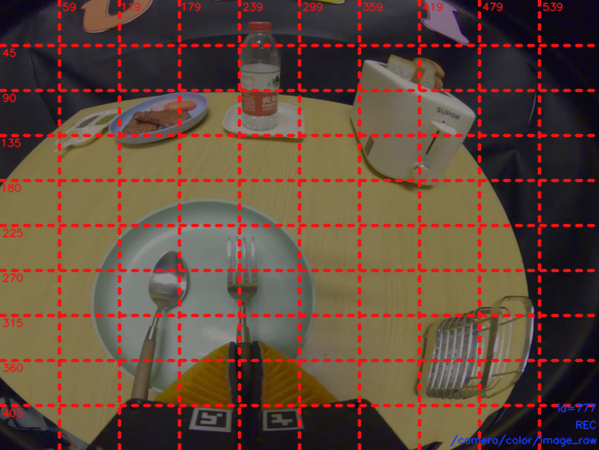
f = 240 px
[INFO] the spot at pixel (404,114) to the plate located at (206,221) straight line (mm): 278
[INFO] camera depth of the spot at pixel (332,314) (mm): 208
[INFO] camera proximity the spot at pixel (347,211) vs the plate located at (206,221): plate located at (206,221)
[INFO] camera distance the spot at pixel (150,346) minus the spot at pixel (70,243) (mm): -61
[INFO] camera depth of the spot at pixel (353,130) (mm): 436
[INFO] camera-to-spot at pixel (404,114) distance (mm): 247
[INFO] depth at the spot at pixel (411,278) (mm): 246
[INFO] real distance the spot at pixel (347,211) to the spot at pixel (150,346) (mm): 262
